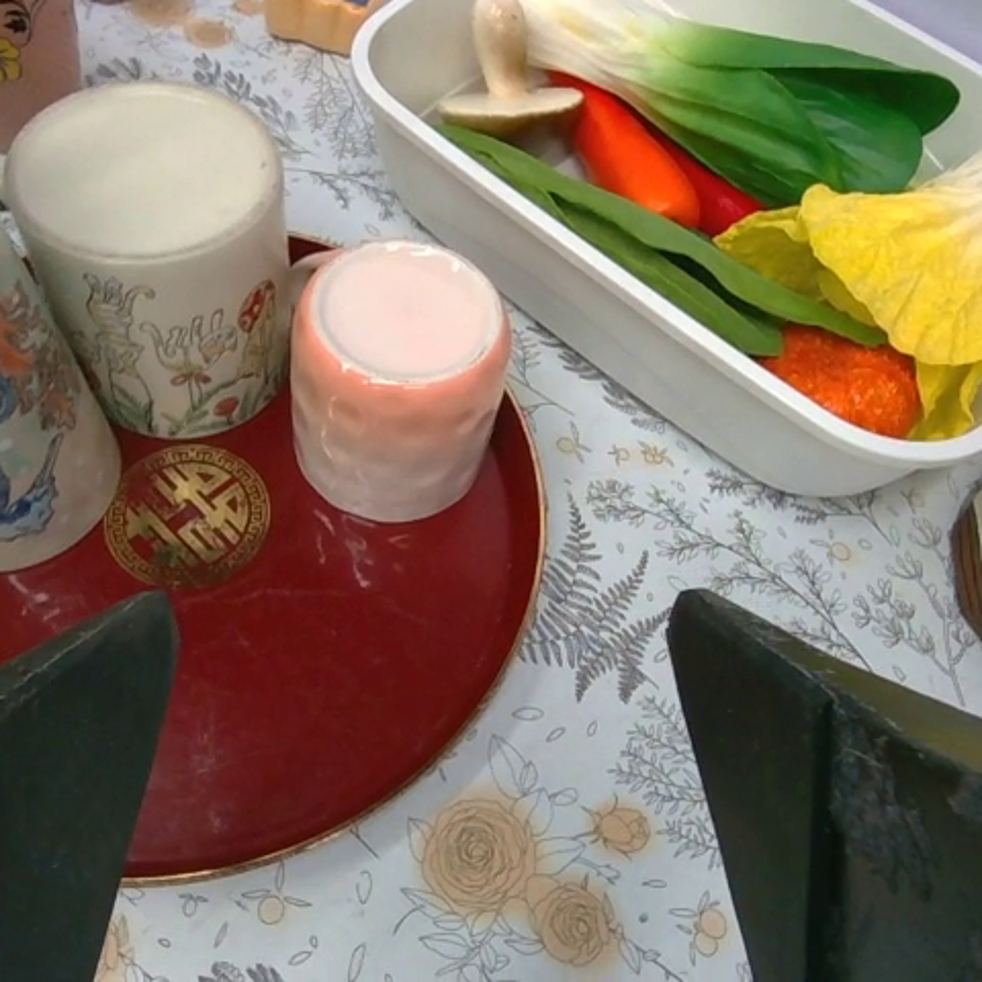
Seen in this image, does the gripper lie right or left of the tray @ (354, 618)? -> Right
Would the fingertips undershoot the tray @ (354, 618) if the gripper advanced 19 cm? (Y/N) -> N
